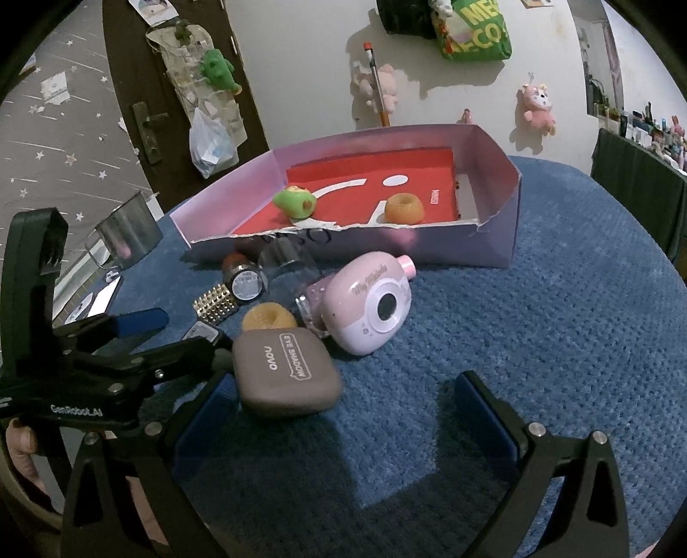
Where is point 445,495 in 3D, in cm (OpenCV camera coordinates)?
(4.1, 8.0, 7.8)

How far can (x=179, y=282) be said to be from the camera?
25.5 cm

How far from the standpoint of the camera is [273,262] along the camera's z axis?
0.169 m

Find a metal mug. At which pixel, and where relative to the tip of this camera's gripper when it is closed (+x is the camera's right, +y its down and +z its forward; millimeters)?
[125,234], offset (-388, -149, 206)

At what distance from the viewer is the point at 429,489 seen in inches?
3.25

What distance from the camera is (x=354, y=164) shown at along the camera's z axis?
347 mm

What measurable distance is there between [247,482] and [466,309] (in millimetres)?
152

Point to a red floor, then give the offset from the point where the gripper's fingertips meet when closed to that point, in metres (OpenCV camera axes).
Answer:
(438, 171), offset (0.122, -0.202, 0.171)

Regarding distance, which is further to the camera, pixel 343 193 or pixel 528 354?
pixel 343 193

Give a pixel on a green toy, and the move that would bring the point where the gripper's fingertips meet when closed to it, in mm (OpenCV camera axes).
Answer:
(295, 203), offset (-53, -137, 135)

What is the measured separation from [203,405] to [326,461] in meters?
0.059

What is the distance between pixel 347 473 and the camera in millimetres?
96

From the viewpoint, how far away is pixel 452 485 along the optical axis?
8.1 cm

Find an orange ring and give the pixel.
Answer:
[404, 207]

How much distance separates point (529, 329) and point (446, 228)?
0.078 m

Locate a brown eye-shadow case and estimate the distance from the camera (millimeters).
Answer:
(286, 371), 115 millimeters

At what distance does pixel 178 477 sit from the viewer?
5.3cm

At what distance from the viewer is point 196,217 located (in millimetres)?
263

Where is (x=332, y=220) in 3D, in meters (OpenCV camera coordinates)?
(-0.012, -0.081, 0.265)

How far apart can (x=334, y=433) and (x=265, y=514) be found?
5.3 cm

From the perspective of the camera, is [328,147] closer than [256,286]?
No

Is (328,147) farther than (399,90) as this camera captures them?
No
